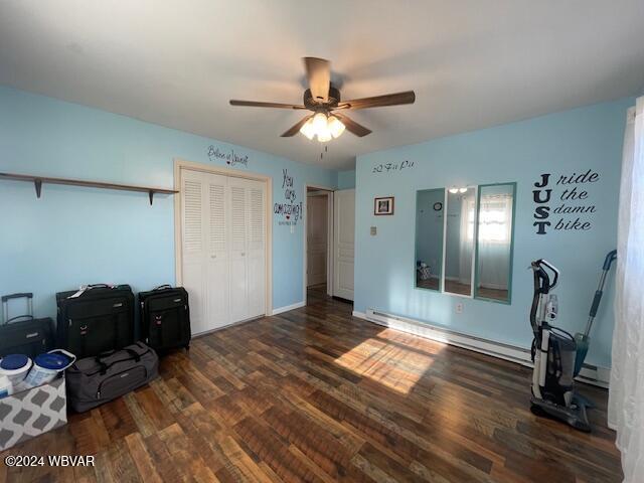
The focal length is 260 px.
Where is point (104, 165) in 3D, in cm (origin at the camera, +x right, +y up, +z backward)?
(-208, 73, -246)

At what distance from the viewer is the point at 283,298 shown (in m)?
4.17

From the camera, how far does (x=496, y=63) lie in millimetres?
1685

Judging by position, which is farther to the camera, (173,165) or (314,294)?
(314,294)

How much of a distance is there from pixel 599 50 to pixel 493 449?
2.53 m

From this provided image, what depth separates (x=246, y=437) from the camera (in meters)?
1.70

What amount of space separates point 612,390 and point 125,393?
358cm

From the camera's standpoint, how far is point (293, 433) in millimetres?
1729

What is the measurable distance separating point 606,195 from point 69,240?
4755 mm

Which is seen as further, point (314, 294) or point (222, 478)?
point (314, 294)

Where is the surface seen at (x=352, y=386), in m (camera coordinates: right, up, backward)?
(0.27, -1.27, -2.24)

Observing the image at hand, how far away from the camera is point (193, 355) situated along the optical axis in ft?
9.03

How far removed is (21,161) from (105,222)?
70cm

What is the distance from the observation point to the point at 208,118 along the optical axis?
101 inches

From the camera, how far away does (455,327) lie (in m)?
3.08

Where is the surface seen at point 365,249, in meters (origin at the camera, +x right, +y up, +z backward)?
(0.66, -0.11, -3.89)

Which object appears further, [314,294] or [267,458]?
[314,294]

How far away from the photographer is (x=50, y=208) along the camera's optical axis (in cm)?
221

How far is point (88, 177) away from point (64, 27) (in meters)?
1.36

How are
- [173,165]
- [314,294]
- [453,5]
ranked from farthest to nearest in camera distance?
[314,294] > [173,165] > [453,5]

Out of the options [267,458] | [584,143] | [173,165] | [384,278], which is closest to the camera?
[267,458]

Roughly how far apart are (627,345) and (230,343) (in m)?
3.30

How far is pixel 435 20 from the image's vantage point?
4.38ft
